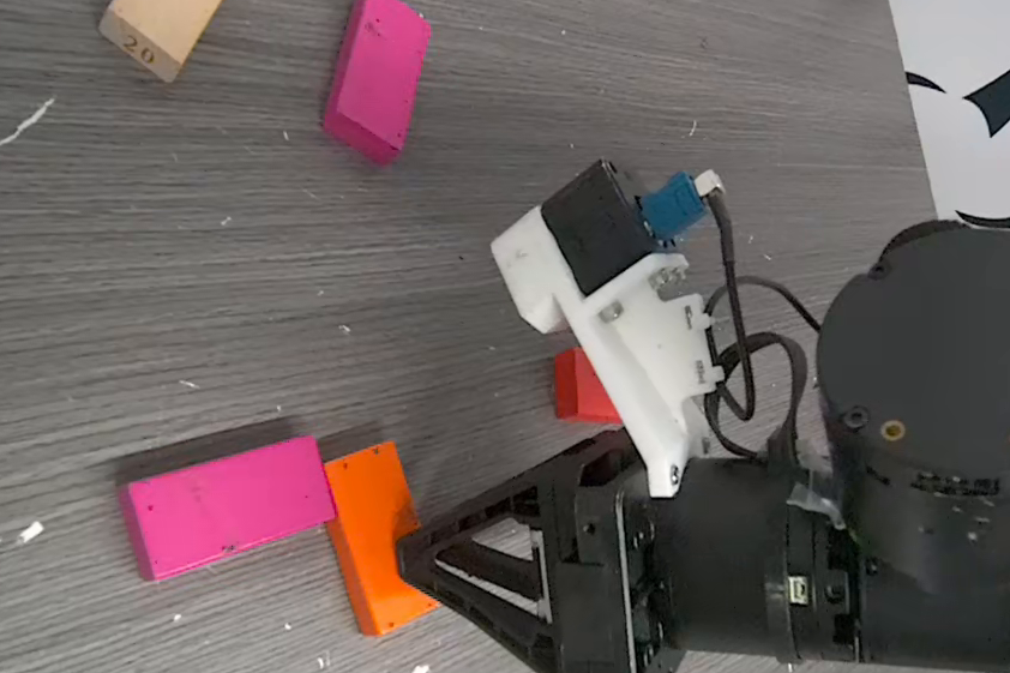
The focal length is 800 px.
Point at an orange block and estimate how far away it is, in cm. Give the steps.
Position in the image: (372, 521)
Opposite edges: (351, 455), (403, 623)
Size in pixels = sqrt((403 - 351)^2 + (623 - 455)^2) = 176 px
Physical size ≈ 5.9 cm
Distance from the camera = focal length * physical size / size in pixels = 800 * 5.9 / 176 = 26.8 cm
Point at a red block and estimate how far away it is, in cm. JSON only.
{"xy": [572, 401], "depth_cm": 36.3}
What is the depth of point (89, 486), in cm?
24.1
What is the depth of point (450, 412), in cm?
33.2
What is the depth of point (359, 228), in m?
0.317
